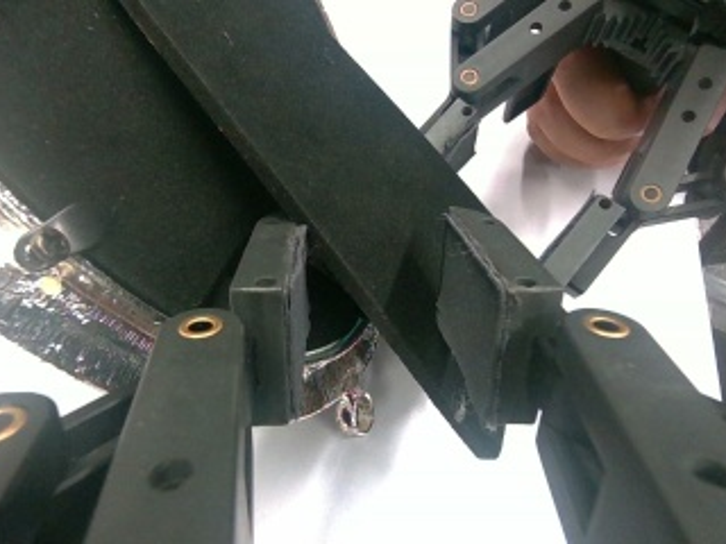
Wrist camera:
Compute the depth of the spot at [507, 162] in camera coordinates. (in millimetres) A rough figure will do. Answer in JSON.
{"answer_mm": 236}
Can you tell me whether the spot at [271, 327] or the spot at [625, 187] is closer to the camera? Answer in JSON.
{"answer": "spot at [271, 327]"}
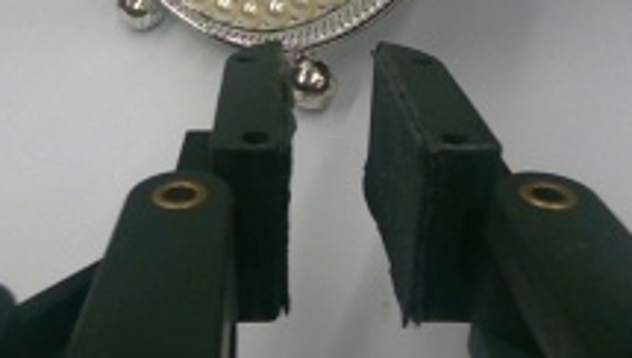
Compute the depth of the spot at [213, 165] in camera coordinates. (in millimetres) A rough figure will do. Answer in JSON.
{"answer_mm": 80}
Can you tell me whether the spot at [589, 289] or the spot at [321, 162] is closer to the camera? Answer in JSON.
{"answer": "spot at [589, 289]"}
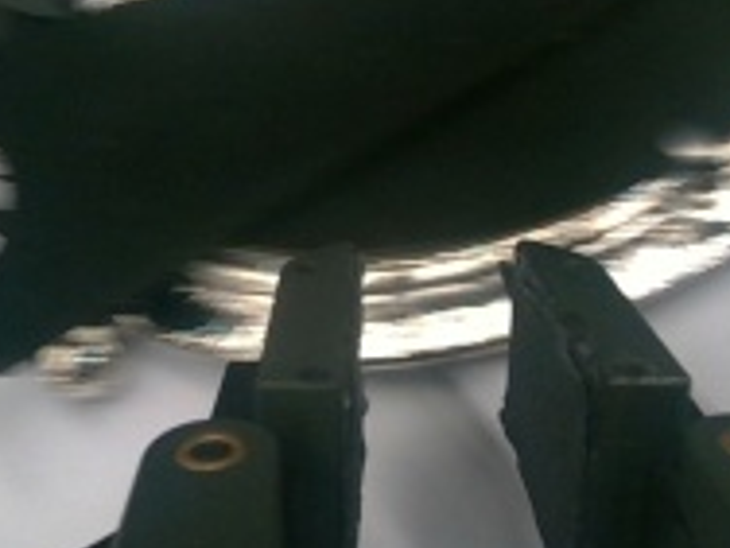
Compute the depth of the spot at [576, 534] in camera coordinates. (in millimetres) A rough figure will do. Answer in JSON.
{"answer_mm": 74}
